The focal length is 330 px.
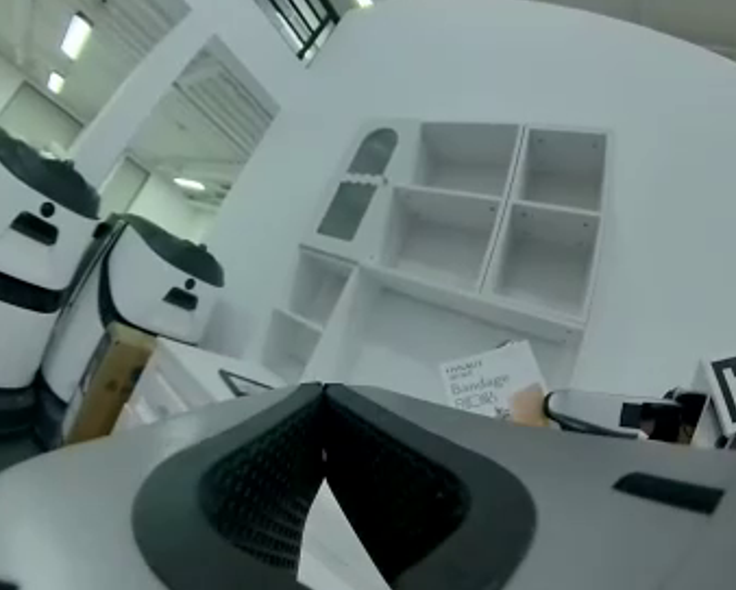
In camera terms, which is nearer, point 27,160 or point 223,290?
point 27,160

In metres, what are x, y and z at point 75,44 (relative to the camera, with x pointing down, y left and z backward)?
(-2.249, 2.755, -1.771)

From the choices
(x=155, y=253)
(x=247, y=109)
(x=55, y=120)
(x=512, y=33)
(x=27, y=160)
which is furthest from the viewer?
(x=55, y=120)

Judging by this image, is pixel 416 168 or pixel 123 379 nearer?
pixel 123 379

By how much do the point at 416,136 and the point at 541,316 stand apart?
787mm

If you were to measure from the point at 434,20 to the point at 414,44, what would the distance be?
27.5cm

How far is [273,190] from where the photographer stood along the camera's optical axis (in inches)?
71.46

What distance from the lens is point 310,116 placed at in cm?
192.4

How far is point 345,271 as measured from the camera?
1194 mm

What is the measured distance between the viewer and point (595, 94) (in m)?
1.120

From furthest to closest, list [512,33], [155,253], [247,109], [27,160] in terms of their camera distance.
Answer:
[247,109] > [512,33] > [155,253] > [27,160]

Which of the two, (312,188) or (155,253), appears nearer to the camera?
(155,253)

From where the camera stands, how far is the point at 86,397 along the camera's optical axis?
85.2 centimetres

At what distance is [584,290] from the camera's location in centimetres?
96.8

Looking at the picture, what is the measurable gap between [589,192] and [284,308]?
1178 millimetres

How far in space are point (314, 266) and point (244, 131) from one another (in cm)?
251.4

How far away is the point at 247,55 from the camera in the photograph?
1746 millimetres

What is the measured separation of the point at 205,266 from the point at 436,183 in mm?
1070

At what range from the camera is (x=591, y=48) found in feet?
3.861

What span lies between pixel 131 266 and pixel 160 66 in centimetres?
126.3

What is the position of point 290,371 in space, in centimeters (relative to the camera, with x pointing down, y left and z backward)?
(31.1, 30.1, -131.0)

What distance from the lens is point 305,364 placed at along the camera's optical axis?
1.304 meters

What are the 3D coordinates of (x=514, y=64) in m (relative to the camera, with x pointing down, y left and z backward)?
(-1.103, -0.780, -1.340)
